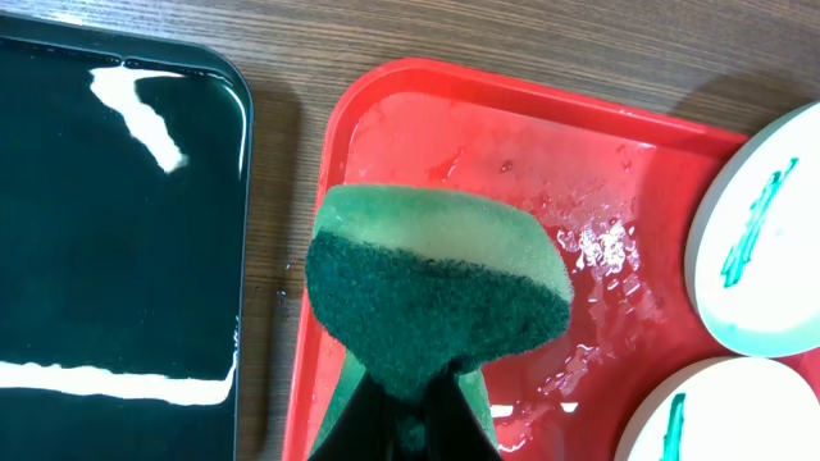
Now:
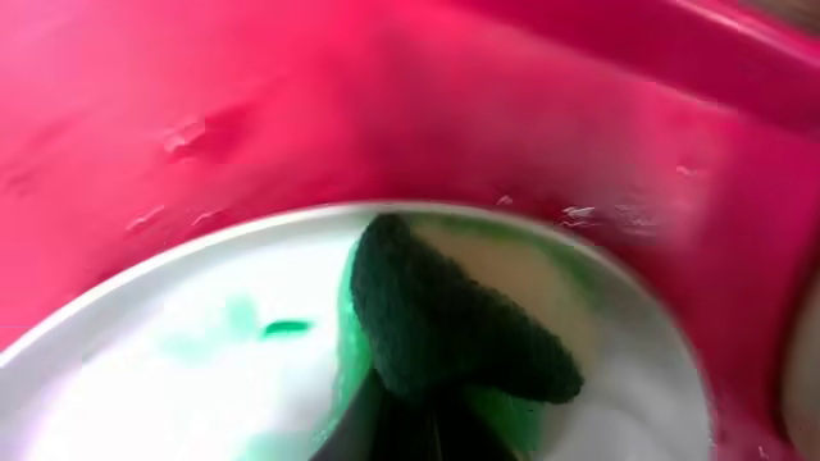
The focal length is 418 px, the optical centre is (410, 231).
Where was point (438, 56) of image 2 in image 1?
[520, 134]
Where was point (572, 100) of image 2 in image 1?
[572, 145]
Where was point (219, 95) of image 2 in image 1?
[446, 155]
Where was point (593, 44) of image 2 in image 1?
[580, 123]
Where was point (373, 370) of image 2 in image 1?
on the gripper
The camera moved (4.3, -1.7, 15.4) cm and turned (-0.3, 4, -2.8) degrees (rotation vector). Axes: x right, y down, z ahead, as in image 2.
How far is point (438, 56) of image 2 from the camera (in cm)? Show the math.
In image 1: (520, 134)
Lens distortion: small
Without the rotation = (520, 134) rotated by (0.3, -4, 2.8) degrees = (494, 138)
Disparity in y = 138 - 56 = 82 px
Pixels from centre = 138 - 231 = -93 px
Depth = (focal length * move down - pixels from centre * move ahead) / disparity = (418 * (-1.7) - (-93) * 15.4) / 82 = (-710.6 - (-1432.2)) / 82 = 721.6 / 82 = 8.8 cm
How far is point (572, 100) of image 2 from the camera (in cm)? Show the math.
In image 1: (572, 145)
Lens distortion: small
Without the rotation = (572, 145) rotated by (0.3, -4, 2.8) degrees = (543, 152)
Disparity in y = 152 - 100 = 52 px
Pixels from centre = 152 - 231 = -79 px
Depth = (focal length * move down - pixels from centre * move ahead) / disparity = (418 * (-1.7) - (-79) * 15.4) / 52 = (-710.6 - (-1216.6)) / 52 = 506 / 52 = 9.7 cm
